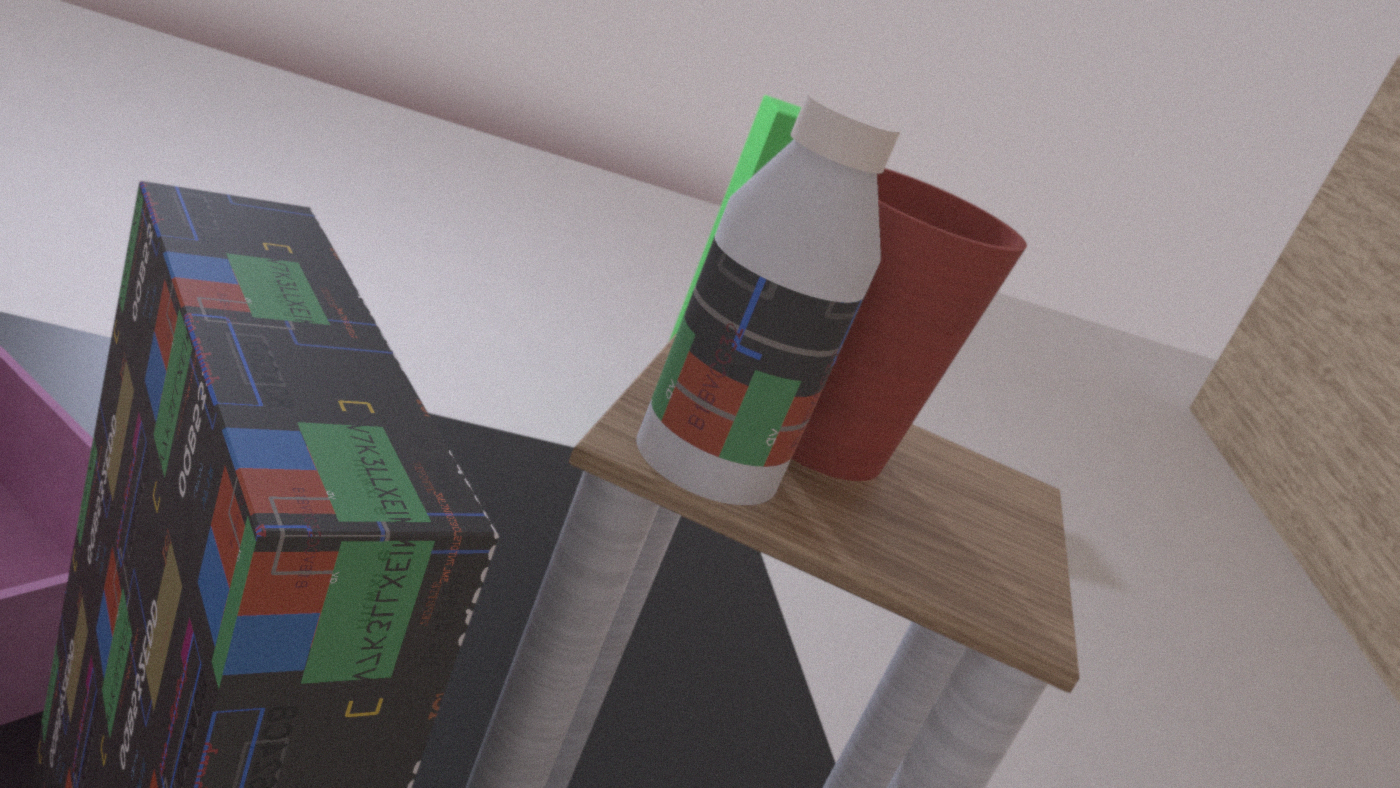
Of the spot at pixel x=269, y=593 and the cup at x=906, y=323, which is a longer way from the camera? Tell me briefly.
the cup at x=906, y=323
Report the depth value at the bottle at x=771, y=308. Tell me briefly.
Close to 0.36m.
Find the distance between the spot at pixel x=341, y=325 and the camera. Tell me briefly.
Close to 0.36m.
I'd like to know the distance between the bottle at x=771, y=308 and the cup at x=906, y=323. Tell me briefly.
~0.06m
Which object has the greater depth, the spot at pixel x=1286, y=357 or the spot at pixel x=194, y=419? Tell me briefly.
The farther one is the spot at pixel x=1286, y=357.
